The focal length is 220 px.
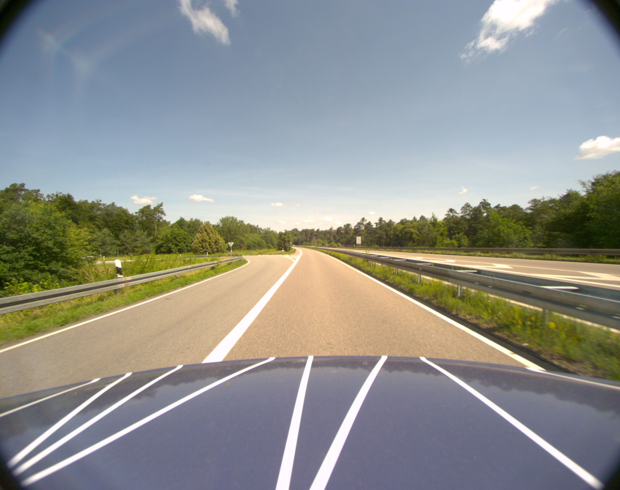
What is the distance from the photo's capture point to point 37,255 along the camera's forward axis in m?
16.8

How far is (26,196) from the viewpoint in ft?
215

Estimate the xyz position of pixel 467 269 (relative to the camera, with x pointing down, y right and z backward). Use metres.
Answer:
(1.19, 8.37, -11.64)

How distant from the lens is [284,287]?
8.75 metres

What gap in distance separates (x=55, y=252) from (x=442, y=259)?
32975mm

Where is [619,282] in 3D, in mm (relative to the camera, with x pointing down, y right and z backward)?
(1164, 10315, -7285)

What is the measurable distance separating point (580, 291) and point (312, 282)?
8.55 meters

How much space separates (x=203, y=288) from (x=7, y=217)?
62.0ft

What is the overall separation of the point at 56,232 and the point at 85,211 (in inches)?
3368

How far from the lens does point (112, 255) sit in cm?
6425

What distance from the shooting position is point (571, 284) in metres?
7.24

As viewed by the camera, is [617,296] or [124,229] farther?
[124,229]

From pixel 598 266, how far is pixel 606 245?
547 centimetres

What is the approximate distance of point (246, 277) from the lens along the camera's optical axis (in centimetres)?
1215

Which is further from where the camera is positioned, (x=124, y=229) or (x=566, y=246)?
(x=124, y=229)

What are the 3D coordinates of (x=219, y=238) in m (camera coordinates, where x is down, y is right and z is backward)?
(-2.23, -23.83, -56.45)

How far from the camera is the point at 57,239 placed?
18.2m

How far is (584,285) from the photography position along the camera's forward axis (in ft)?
23.1

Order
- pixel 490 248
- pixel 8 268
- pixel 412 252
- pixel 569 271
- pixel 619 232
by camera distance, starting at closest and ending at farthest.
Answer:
pixel 569 271 → pixel 619 232 → pixel 8 268 → pixel 490 248 → pixel 412 252

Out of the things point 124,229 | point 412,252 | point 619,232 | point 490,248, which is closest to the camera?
point 619,232

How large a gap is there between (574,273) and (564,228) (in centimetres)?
1063

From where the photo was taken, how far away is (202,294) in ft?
26.9
